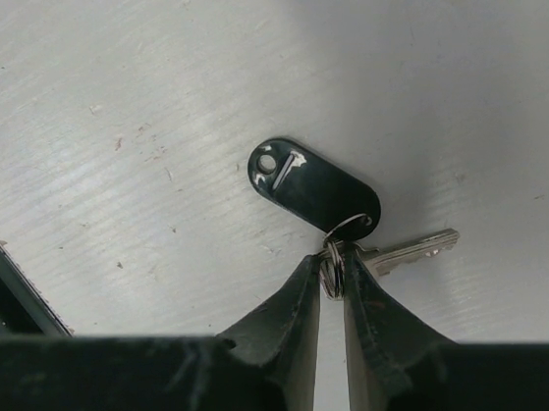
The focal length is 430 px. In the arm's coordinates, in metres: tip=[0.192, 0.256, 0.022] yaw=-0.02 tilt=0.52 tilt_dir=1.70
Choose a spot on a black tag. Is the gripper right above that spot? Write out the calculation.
Black tag: pixel (315, 186)
Going straight down, the gripper lands at: (331, 260)
Error right in the picture ≈ -0.006 m
Error up in the picture ≈ 0.028 m
Picture right, in the arm's axes = (cos(yaw), sin(yaw)) = (cos(-0.02), sin(-0.02)) = (1.000, -0.020)
Picture up, in the arm's axes = (-sin(yaw), cos(yaw)) = (0.020, 1.000)
Move = error right * picture right + error up * picture up = -0.006 * (1.000, -0.020) + 0.028 * (0.020, 1.000) = (-0.005, 0.028) m
New position = tip + move = (0.192, 0.256) + (-0.005, 0.028) = (0.187, 0.284) m
Distance to move = sqrt((-0.005)^2 + 0.028^2) = 0.028 m
Lined up (within 0.02 m)? 0.028 >= 0.02, so no
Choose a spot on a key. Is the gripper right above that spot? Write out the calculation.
Key: pixel (409, 250)
Going straight down, the gripper lands at: (331, 260)
Error right in the picture ≈ 0.027 m
Error up in the picture ≈ 0.004 m
Picture right, in the arm's axes = (cos(yaw), sin(yaw)) = (cos(-0.02), sin(-0.02)) = (1.000, -0.020)
Picture up, in the arm's axes = (-sin(yaw), cos(yaw)) = (0.020, 1.000)
Move = error right * picture right + error up * picture up = 0.027 * (1.000, -0.020) + 0.004 * (0.020, 1.000) = (0.027, 0.003) m
New position = tip + move = (0.192, 0.256) + (0.027, 0.003) = (0.219, 0.259) m
Distance to move = sqrt(0.027^2 + 0.003^2) = 0.027 m
Lined up (within 0.02 m)? 0.027 >= 0.02, so no
